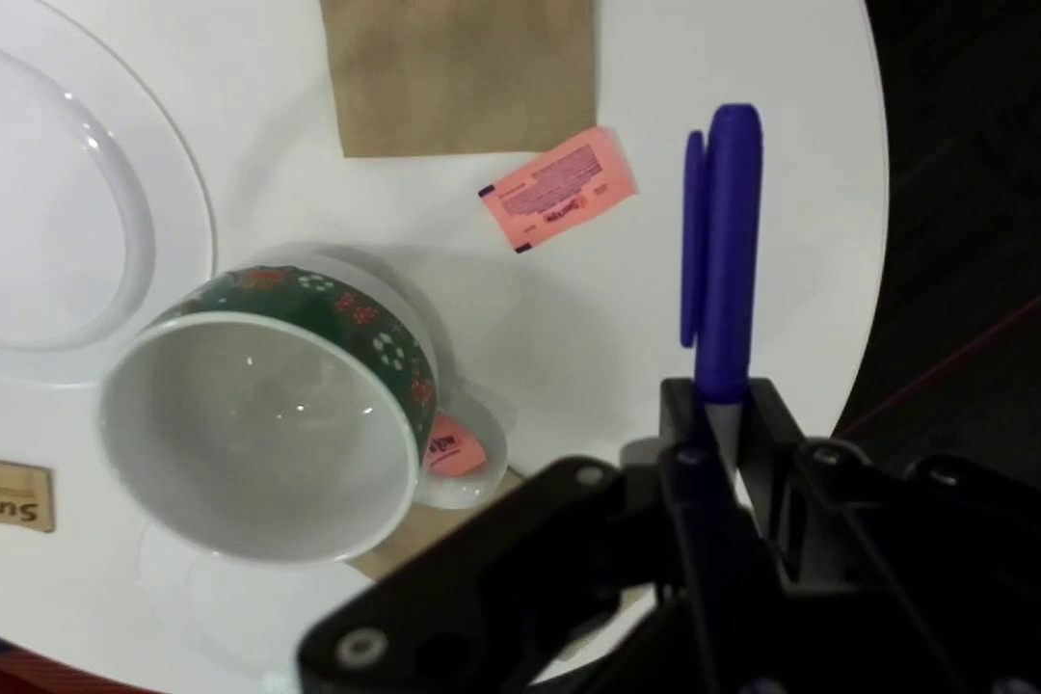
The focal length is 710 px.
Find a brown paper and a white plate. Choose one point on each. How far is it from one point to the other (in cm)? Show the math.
Brown paper: pixel (463, 73), depth ≈ 28.8 cm
White plate: pixel (86, 208), depth ≈ 30.8 cm
Offset across the image ≈ 17.5 cm
Depth offset = 30.8 − 28.8 = 2.0 cm
Straight-line distance = √(offset across the image² + depth offset²) = √(17.5² + 2.0²) = 17.6 cm
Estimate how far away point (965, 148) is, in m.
1.065
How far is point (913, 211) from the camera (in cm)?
110.9
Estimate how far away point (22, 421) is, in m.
0.365
